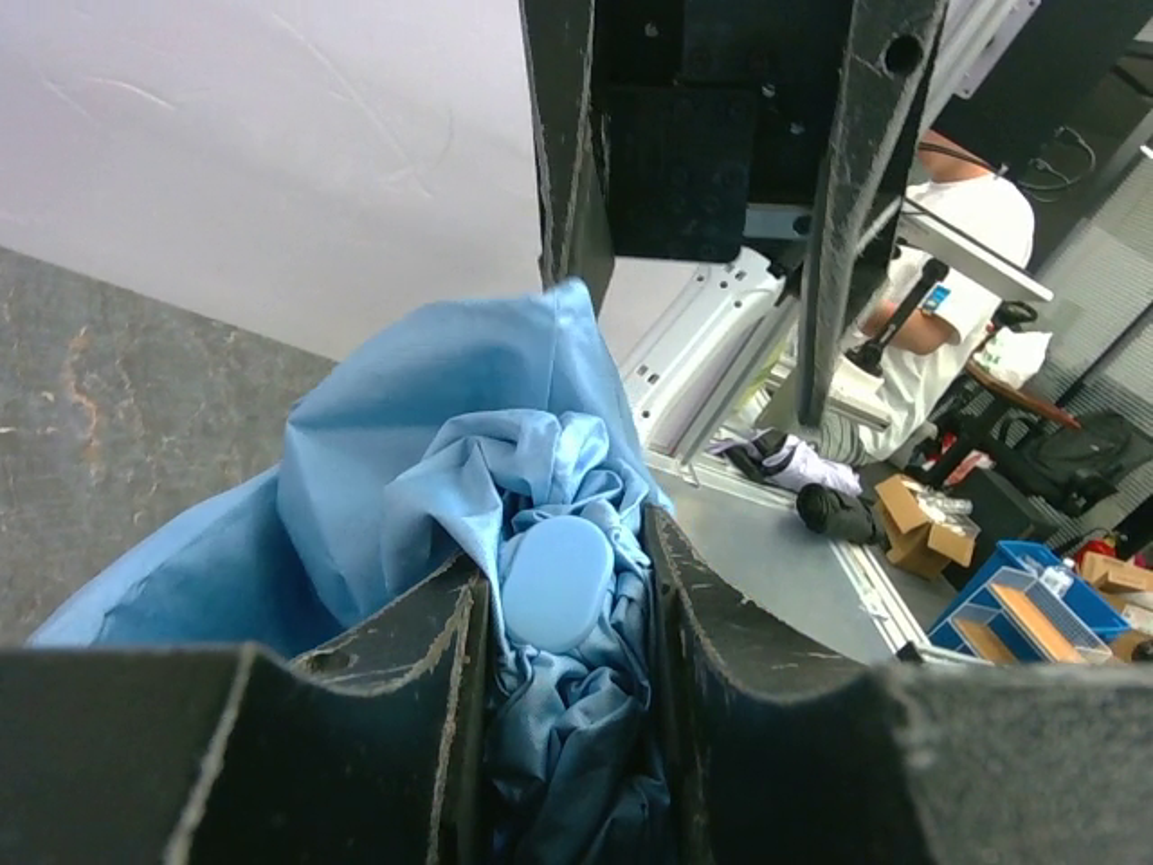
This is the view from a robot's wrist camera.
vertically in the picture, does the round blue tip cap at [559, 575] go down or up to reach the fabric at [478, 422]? up
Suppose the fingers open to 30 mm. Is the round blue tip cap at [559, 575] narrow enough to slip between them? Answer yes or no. yes
